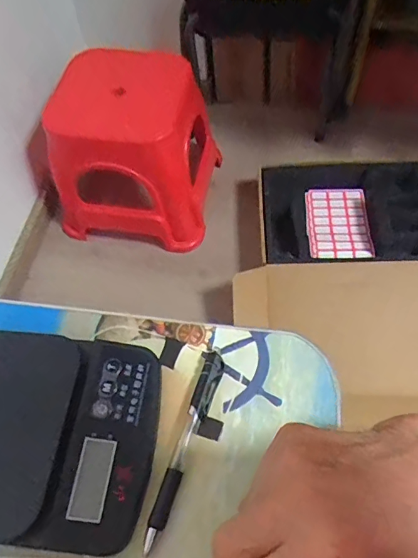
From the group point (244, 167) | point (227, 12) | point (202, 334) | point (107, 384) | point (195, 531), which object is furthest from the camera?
point (244, 167)

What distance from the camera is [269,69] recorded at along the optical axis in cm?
112.7

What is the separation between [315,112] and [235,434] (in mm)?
1163

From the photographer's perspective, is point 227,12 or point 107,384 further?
point 227,12

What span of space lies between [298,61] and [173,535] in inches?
41.76

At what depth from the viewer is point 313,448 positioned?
206 millimetres

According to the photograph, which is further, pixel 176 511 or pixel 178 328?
pixel 178 328

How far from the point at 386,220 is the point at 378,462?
853 mm

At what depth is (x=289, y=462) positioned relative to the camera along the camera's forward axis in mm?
198

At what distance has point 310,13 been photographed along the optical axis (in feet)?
3.047

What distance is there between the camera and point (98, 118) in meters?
0.888

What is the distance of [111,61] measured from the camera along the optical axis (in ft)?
2.955

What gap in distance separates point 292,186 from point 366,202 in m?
0.164

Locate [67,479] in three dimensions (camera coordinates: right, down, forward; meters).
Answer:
(-0.088, 0.124, 0.285)

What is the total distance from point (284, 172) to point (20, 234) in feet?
1.885

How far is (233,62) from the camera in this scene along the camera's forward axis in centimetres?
115.6

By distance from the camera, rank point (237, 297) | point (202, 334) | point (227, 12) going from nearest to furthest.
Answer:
point (202, 334) → point (237, 297) → point (227, 12)

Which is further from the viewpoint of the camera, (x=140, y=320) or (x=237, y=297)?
(x=237, y=297)

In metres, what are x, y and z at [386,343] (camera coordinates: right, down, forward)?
(0.332, 0.121, 0.850)

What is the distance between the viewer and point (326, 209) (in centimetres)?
103.6

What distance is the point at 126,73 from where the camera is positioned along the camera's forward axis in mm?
905

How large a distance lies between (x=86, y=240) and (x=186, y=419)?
2.647ft

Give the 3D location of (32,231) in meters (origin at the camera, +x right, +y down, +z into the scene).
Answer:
(-0.377, -0.101, 1.030)
